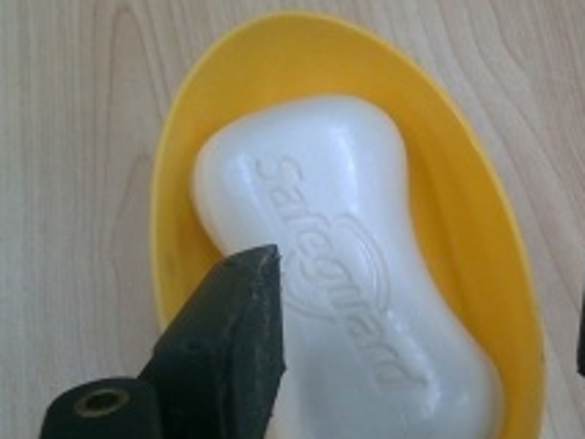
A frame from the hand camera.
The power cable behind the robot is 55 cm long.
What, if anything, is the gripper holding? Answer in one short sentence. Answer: The gripper isn't holding anything.
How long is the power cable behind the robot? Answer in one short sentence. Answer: The power cable is 55 cm long.
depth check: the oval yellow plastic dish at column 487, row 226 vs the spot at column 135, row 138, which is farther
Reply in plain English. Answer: For the oval yellow plastic dish at column 487, row 226 versus the spot at column 135, row 138, the deeper object is the spot at column 135, row 138.
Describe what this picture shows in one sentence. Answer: A white bar of Safeguard soap sits in a yellow oval dish on a light wood-grain surface, with part of a dark gripper in the foreground.
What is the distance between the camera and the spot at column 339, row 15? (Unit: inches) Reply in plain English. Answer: Relative to the camera, the spot at column 339, row 15 sits at a depth of 8.3 in.
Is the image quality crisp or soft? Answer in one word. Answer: Soft
